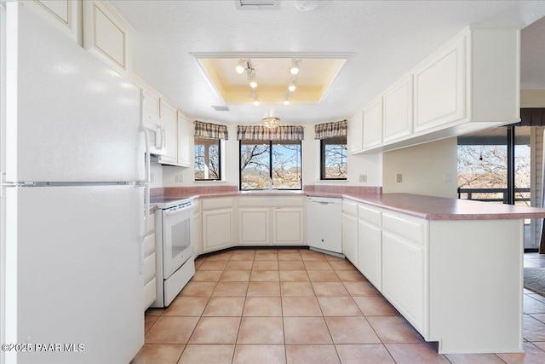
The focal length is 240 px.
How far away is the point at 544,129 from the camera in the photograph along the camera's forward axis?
3312 mm

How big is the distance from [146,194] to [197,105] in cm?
189

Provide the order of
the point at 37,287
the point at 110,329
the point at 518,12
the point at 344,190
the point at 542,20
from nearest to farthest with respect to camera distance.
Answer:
the point at 37,287 < the point at 110,329 < the point at 518,12 < the point at 542,20 < the point at 344,190

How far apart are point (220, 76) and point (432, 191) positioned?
318 cm

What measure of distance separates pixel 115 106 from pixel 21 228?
0.71 meters

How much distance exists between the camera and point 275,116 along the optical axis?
3.65 m

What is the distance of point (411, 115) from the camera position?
217 cm

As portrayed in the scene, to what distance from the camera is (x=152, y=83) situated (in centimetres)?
243

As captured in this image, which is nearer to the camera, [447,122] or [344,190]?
[447,122]

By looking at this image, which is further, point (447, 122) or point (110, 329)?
point (447, 122)

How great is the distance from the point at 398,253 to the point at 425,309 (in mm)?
427

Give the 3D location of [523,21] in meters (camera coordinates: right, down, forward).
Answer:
(1.62, -1.03, 1.53)

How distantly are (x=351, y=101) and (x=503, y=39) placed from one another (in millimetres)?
1525

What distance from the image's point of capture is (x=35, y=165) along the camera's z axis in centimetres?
85

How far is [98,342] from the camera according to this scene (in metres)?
1.14

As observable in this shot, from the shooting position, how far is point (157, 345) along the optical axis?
1.65 meters

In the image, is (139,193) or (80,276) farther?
(139,193)

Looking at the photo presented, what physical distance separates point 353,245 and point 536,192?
2.95m

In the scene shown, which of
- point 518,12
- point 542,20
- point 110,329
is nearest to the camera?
point 110,329

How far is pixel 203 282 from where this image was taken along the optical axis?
8.63 feet

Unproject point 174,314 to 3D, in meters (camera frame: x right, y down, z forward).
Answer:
(-0.83, 1.12, 2.02)

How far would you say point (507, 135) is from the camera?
3.41 m

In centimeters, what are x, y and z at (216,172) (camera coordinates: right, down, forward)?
(-98, -16, 417)
